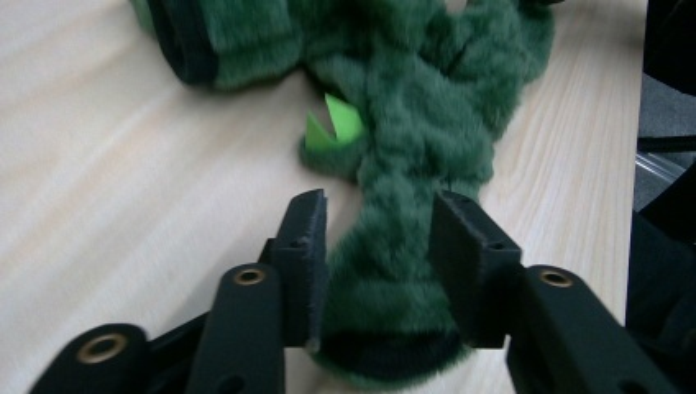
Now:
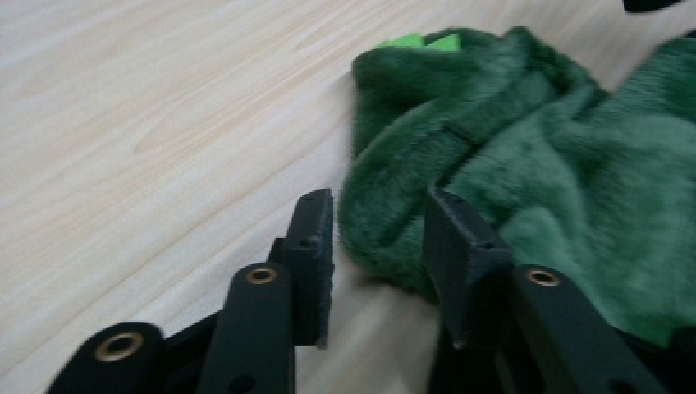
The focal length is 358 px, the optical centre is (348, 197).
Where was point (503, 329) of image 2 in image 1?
on the gripper
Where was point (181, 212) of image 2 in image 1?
out of view
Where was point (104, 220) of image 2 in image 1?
out of view
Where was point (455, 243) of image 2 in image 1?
on the gripper
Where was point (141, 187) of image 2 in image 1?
out of view
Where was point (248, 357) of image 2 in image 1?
on the gripper
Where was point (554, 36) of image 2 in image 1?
out of view
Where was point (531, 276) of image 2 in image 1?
on the gripper
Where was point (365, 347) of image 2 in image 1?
out of view
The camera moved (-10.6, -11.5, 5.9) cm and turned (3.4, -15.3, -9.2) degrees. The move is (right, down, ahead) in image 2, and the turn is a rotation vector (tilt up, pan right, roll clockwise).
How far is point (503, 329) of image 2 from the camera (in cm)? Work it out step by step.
In image 1: it moves with the camera, so can't triangulate
Estimated depth ~ 7.4 cm
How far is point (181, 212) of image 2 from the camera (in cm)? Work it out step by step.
In image 1: out of view, so can't triangulate
Estimated depth ~ 14.8 cm
